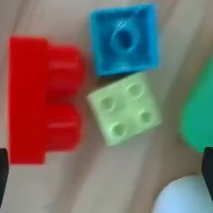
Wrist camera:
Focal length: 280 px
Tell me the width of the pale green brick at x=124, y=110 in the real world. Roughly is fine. The width of the pale green brick at x=124, y=110 is 0.03 m.
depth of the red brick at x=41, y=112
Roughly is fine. The distance from the camera to the red brick at x=41, y=112 is 0.14 m.
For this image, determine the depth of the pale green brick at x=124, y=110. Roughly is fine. From the lens, the pale green brick at x=124, y=110 is about 0.15 m away.
